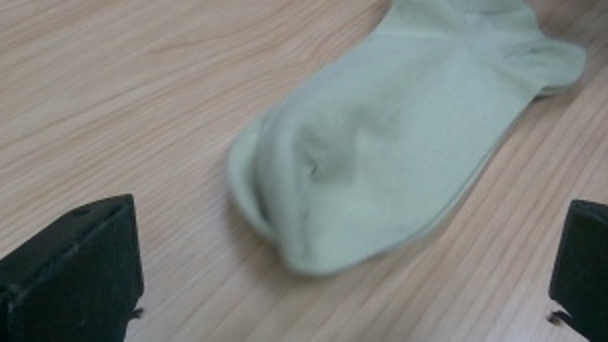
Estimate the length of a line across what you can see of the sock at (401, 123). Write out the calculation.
Real span ≈ 7.6 cm
Opposite edges: (339, 59), (467, 190)
Span in the image = √((467 - 339)² + (190 - 59)²) = 183 px
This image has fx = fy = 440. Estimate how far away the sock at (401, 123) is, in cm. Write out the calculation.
Depth = focal length × real span / span in the image = 440 × 7.6 / 183 = 18.3 cm
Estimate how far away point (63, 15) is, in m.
0.197
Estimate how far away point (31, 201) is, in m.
0.144
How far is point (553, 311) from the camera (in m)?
0.146
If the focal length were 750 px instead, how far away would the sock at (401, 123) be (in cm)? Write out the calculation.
Depth = focal length × real span / span in the image = 750 × 7.6 / 183 = 31.1 cm
